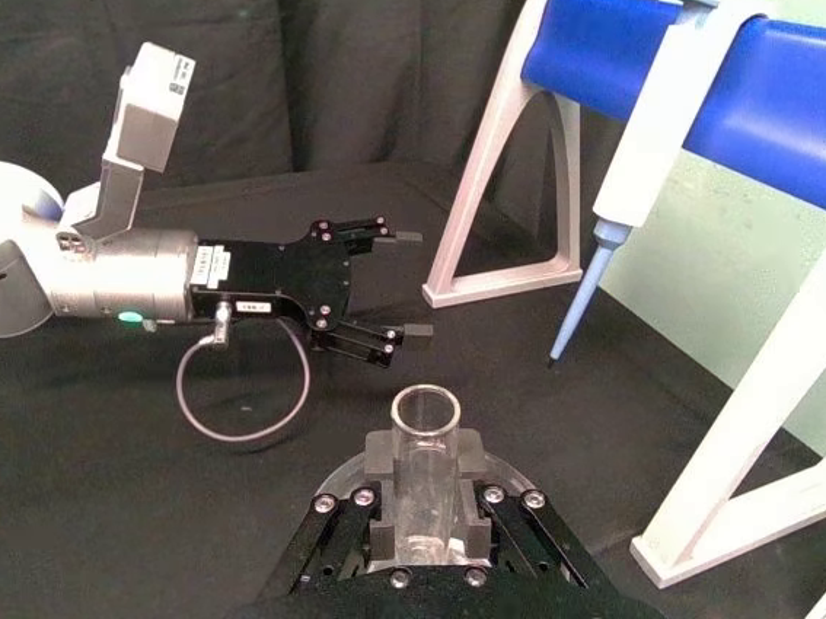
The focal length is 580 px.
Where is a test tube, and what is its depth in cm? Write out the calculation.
Location: (433, 443)
Opposite edges: (394, 474), (458, 474)
Apparent size = 458 - 394 = 64 px
Physical size ≈ 1.6 cm
Depth = focal length × physical size / apparent size = 580 × 1.6 / 64 = 14.5 cm
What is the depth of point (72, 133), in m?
0.676
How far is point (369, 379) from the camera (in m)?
0.446
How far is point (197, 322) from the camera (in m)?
0.370
